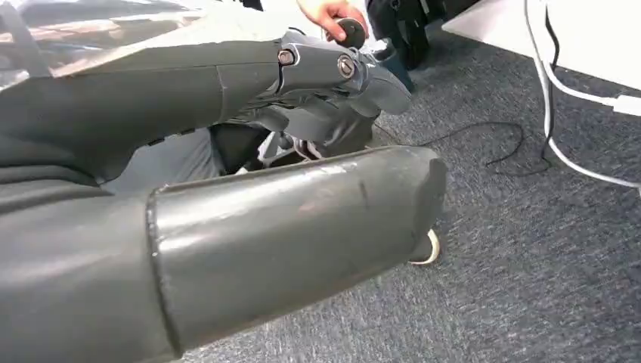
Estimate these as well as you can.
The point at (430, 72) sits 115 cm from the camera.
The camera is separated from the point at (403, 45) by 115 cm.
Measured from the camera, the point at (435, 339) is 66 cm away.
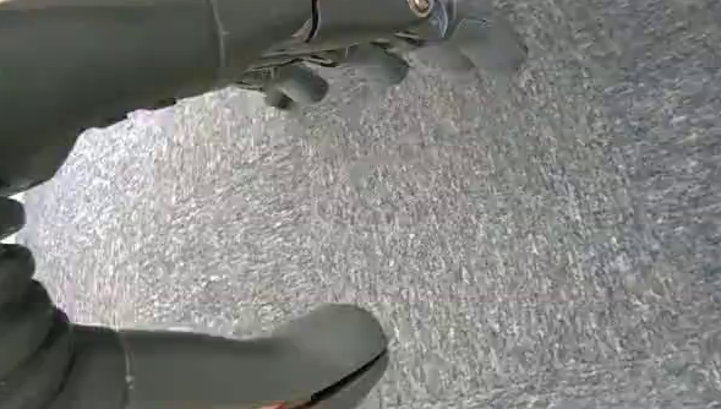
The point at (448, 213) sits 77 cm from the camera.
The camera is separated from the point at (620, 236) by 62 cm.
Measured from the camera, the point at (459, 192) is 77 cm away.
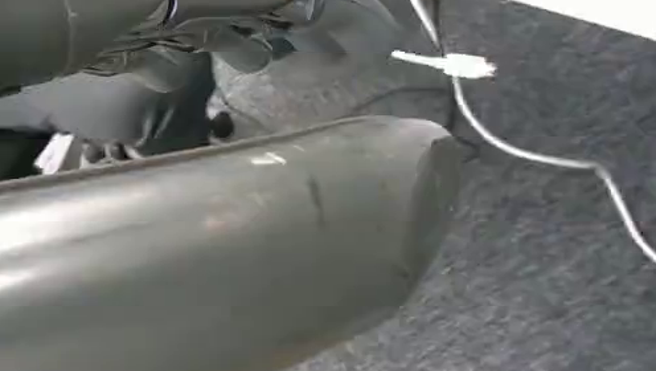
The point at (609, 78) sits 89 cm from the camera.
The camera is separated from the point at (609, 56) by 91 cm.
Measured from the camera, the point at (478, 13) is 107 cm away.
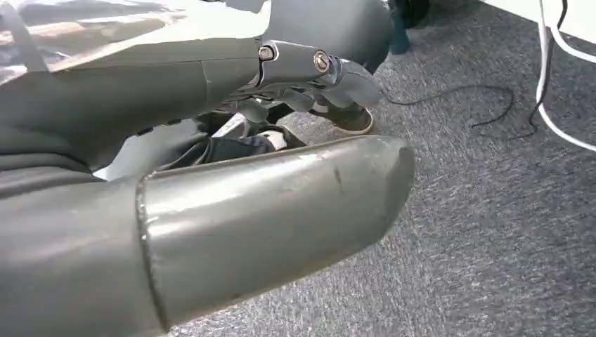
The point at (300, 125) sits 115 cm from the camera.
The camera is separated from the point at (546, 224) by 60 cm.
Measured from the camera, the point at (513, 319) is 55 cm away.
